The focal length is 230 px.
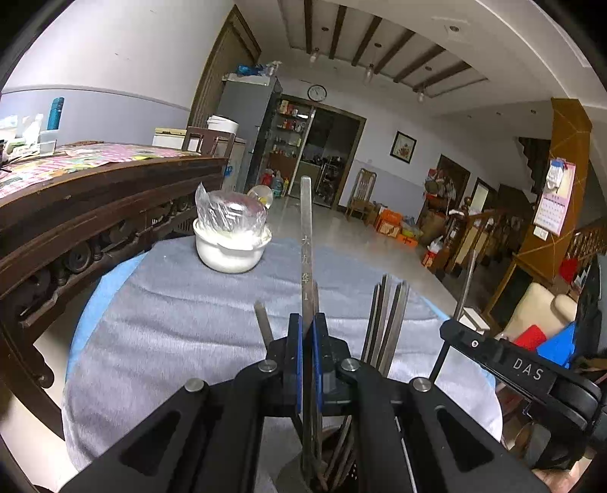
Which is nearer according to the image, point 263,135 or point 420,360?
point 420,360

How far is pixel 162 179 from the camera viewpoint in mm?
470

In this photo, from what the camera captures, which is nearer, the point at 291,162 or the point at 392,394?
the point at 392,394

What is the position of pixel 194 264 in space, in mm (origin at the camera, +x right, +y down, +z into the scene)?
(-237, 10, 470)

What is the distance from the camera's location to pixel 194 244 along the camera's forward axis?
0.548 m

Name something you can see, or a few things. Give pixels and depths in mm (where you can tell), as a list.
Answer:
- crinkled clear plastic bag (227, 212)
- round counter (152, 323): 292 mm
- flat metal utensil handle (306, 235): 129 mm
- dark holder (323, 474)
- white ceramic bowl (227, 255): 451 mm
- dark carved wooden table (95, 198)

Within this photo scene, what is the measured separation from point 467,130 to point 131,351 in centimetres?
591.6

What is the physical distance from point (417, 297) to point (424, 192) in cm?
458.6

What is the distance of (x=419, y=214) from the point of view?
451.0 centimetres

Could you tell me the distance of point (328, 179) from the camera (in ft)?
15.868

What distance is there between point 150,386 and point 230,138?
156.5cm

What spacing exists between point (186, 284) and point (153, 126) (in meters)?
1.835

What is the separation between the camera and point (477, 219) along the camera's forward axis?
2457mm

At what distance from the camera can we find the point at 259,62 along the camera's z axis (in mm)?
2781

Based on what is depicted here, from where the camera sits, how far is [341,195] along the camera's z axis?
455.0 centimetres

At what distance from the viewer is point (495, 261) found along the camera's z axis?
248.2cm

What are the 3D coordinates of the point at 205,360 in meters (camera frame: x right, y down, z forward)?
(-0.132, 0.137, 0.276)

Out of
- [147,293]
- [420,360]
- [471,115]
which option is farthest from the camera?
[471,115]
